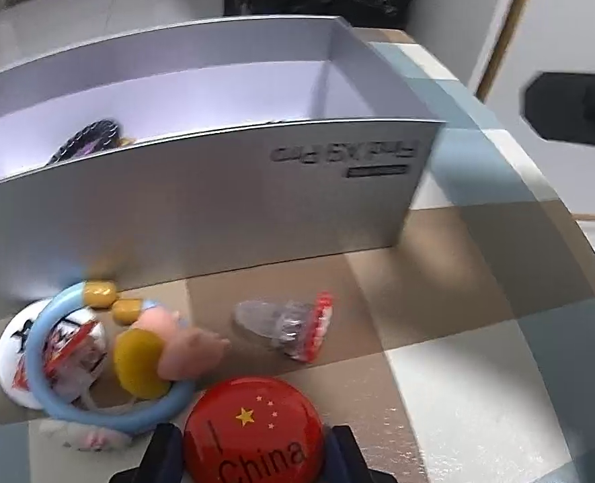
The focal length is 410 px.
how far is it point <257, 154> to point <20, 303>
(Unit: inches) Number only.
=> 4.0
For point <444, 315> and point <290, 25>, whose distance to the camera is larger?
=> point <290, 25>
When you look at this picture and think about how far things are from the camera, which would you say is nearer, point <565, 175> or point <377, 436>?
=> point <377, 436>
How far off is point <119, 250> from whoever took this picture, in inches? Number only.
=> 5.0
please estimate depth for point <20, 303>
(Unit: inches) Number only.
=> 5.1
